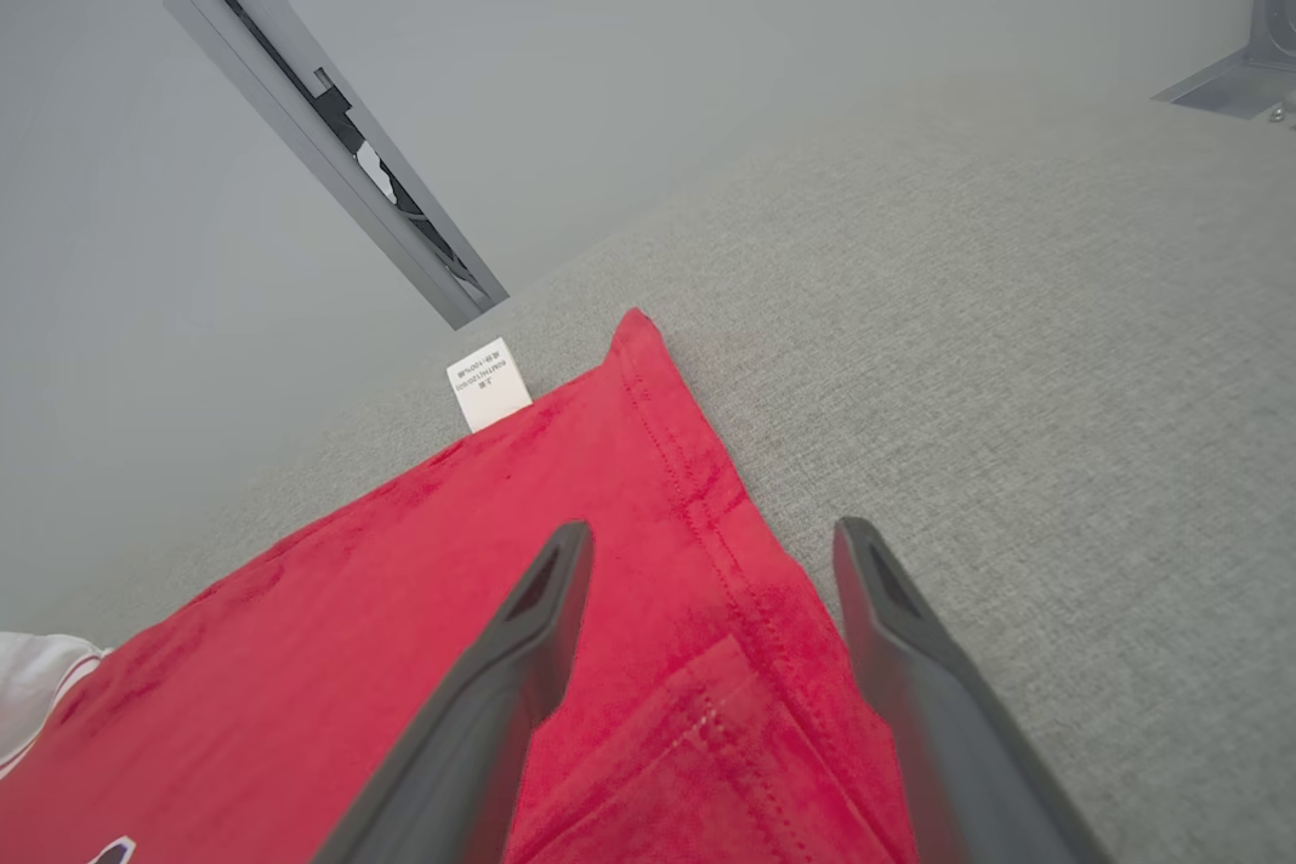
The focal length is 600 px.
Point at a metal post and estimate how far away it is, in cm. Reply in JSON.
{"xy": [341, 158], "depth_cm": 52.7}
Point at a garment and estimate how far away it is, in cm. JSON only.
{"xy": [438, 584], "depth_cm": 18.3}
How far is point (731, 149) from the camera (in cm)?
60.9
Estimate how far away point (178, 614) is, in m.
0.239
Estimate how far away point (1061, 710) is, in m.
0.108
